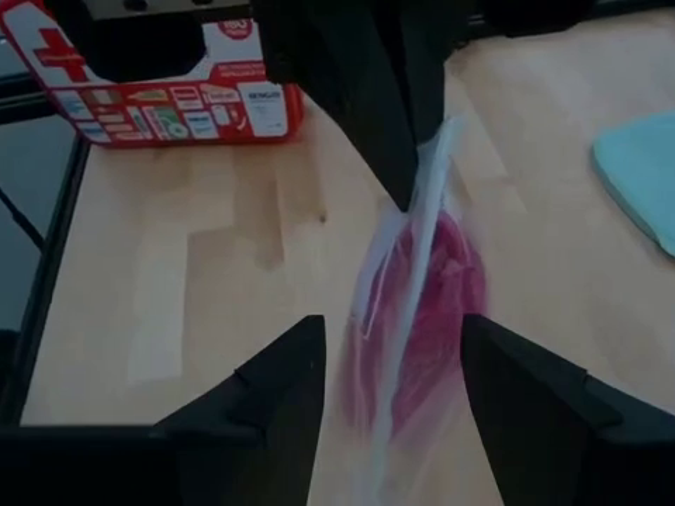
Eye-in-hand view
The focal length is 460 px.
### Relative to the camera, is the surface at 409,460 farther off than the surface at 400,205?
yes

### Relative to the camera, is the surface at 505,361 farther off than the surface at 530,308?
no

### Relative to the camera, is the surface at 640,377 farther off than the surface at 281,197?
no

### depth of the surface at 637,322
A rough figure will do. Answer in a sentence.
It's roughly 324 millimeters from the lens.

